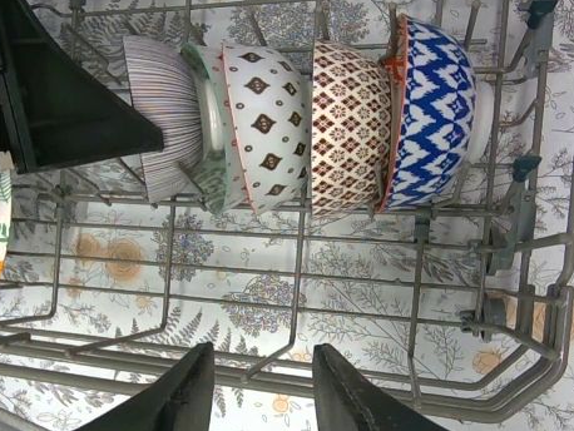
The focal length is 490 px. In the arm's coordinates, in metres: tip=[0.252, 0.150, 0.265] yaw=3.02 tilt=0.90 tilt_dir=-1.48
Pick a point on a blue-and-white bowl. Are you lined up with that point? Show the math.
Blue-and-white bowl: pixel (440, 75)
Where the gripper would land if lowered straight down: (351, 302)
Gap right in the picture ≈ 0.060 m
Gap up in the picture ≈ 0.123 m
Picture right, in the arm's axes = (cos(yaw), sin(yaw)) = (cos(3.02), sin(3.02)) = (-0.993, 0.121)
Picture up, in the arm's axes = (-sin(yaw), cos(yaw)) = (-0.121, -0.993)
Move = gap right × picture right + gap up × picture up = 0.060 × (-0.993, 0.121) + 0.123 × (-0.121, -0.993) = (-0.074, -0.115) m
Goal = tip + move = (0.252, 0.150) + (-0.074, -0.115) = (0.178, 0.035) m
Length of the move = √((-0.074)² + (-0.115)²) = 0.137 m
Lined up (within 0.02 m)? 0.137 ≥ 0.02, so no
